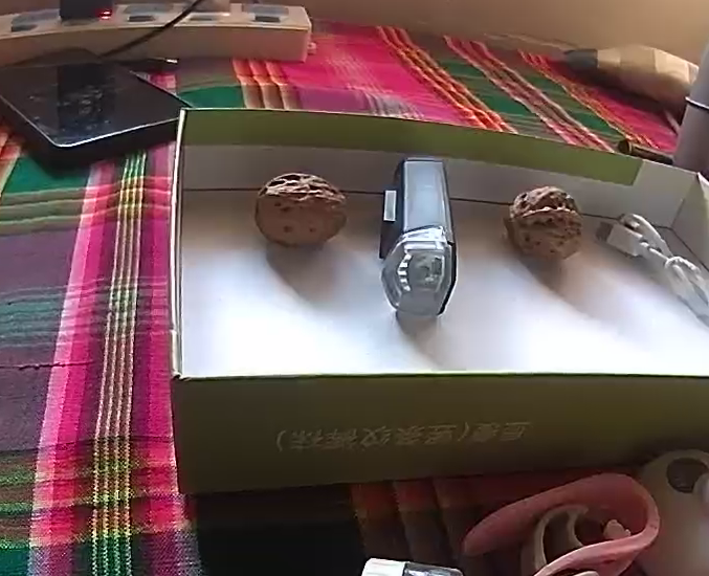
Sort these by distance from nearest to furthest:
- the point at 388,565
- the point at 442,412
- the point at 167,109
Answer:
the point at 388,565, the point at 442,412, the point at 167,109

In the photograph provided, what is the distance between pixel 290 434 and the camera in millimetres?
132

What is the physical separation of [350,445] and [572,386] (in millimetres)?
52

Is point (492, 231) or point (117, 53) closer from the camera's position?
point (492, 231)

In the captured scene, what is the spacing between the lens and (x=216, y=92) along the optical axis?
1.145 feet

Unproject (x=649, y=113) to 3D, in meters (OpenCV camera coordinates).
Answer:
(0.256, -0.171, 0.527)

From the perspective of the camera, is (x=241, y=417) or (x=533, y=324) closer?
(x=241, y=417)

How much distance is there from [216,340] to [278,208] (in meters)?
0.052

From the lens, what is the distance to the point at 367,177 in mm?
263

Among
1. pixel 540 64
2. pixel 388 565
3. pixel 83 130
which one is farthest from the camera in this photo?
pixel 540 64

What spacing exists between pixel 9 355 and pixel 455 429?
12.6 cm

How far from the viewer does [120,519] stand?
132 mm

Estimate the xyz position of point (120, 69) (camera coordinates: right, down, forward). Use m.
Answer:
(-0.133, -0.132, 0.343)

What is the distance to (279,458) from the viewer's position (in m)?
0.136

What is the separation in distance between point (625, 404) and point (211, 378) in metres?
0.100

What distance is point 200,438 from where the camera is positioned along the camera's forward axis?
12.7 cm

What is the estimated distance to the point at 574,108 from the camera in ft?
1.544

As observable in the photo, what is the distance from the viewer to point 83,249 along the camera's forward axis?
0.702ft

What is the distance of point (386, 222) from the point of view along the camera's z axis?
213 millimetres

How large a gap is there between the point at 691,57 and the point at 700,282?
1.813 ft

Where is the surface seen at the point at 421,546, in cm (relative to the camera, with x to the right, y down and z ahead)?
(1.5, 5.8, 13.8)

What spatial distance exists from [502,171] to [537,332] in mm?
91

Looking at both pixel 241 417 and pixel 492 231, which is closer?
pixel 241 417
